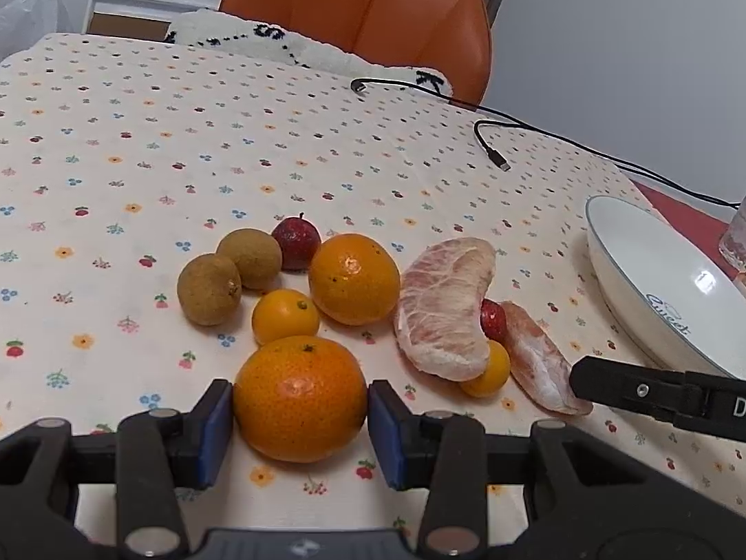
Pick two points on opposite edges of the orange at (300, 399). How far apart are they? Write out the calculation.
Physical span ≈ 3.9 cm
Edges: (300, 334), (300, 463)
Span in the image = 463 - 334 = 129 px
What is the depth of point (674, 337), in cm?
23.3
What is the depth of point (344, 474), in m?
0.16
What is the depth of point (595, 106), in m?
1.18
